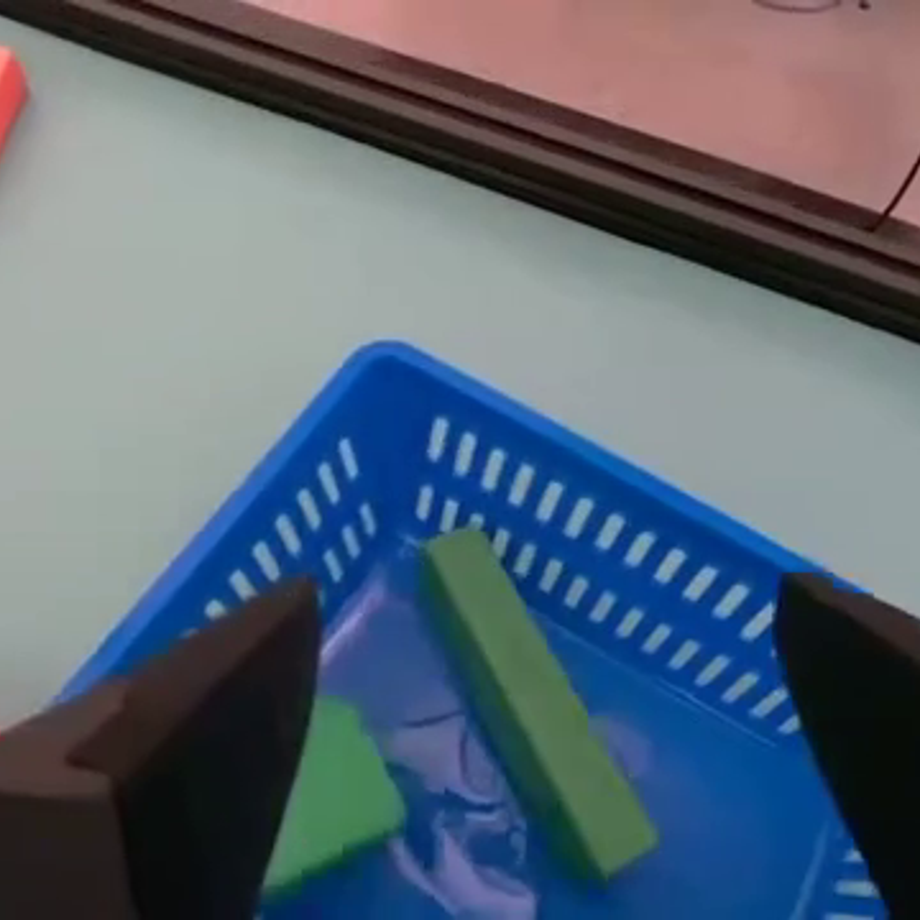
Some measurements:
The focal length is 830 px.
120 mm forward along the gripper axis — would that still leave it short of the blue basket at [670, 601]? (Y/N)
N
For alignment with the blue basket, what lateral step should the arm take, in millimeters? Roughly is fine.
Relative to the jaws, the side-to-side position of the blue basket is 32 mm to the right.
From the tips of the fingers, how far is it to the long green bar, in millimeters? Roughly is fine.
The separation between the fingertips and the long green bar measures 64 mm.
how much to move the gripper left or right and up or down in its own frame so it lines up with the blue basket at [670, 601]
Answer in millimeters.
Aligning the claw with the blue basket at [670, 601] in the gripper frame takes 32 mm to the right and 33 mm down.
